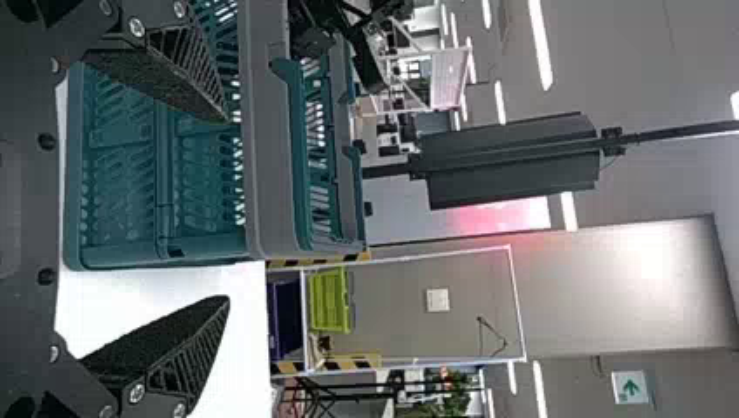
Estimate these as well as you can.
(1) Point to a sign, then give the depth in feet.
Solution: (631, 387), 9 feet
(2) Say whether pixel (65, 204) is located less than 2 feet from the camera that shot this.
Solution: Yes
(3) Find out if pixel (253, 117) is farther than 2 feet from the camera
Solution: No
